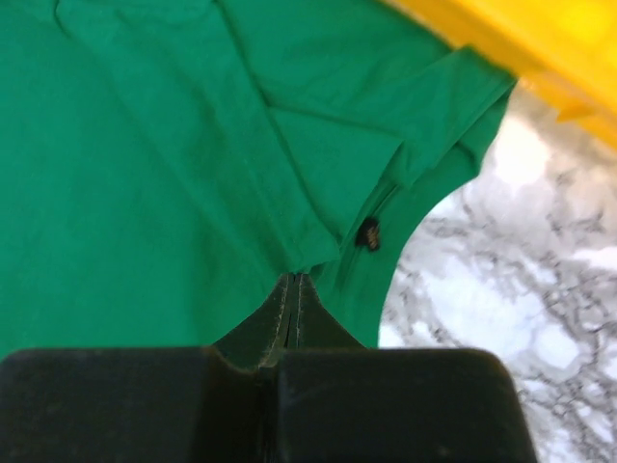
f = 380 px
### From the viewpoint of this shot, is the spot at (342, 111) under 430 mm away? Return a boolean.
true

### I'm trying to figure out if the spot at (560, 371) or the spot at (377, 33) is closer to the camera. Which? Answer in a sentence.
Comparing how far the spot at (560, 371) and the spot at (377, 33) are from the camera, the nearer is the spot at (377, 33).

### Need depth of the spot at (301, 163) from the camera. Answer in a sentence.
The spot at (301, 163) sits 211 mm from the camera.

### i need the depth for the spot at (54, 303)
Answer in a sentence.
Relative to the camera, the spot at (54, 303) sits at a depth of 230 mm.

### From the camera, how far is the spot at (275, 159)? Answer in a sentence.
The depth of the spot at (275, 159) is 209 mm.

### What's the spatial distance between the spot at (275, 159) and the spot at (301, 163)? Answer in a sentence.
distance from the spot at (275, 159) to the spot at (301, 163) is roughly 15 mm

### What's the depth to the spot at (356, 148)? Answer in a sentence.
The spot at (356, 148) has a depth from the camera of 206 mm.

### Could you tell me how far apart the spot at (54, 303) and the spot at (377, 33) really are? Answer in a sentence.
The spot at (54, 303) and the spot at (377, 33) sit about 247 mm from each other.

